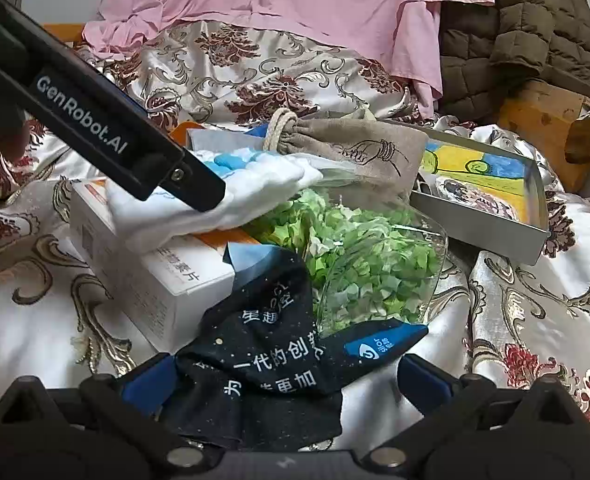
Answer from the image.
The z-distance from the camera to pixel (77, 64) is 7.0cm.
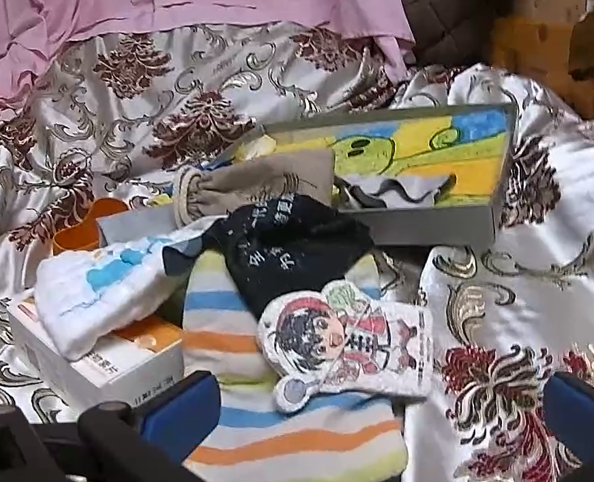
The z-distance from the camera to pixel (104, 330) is 28.4cm.
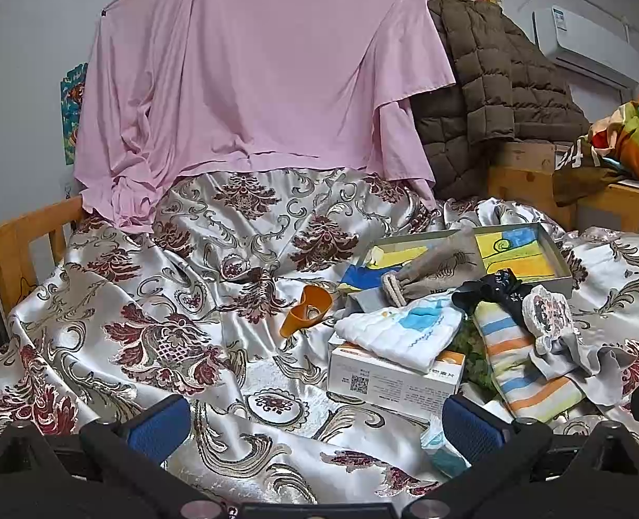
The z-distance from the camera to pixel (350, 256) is 84.0cm.
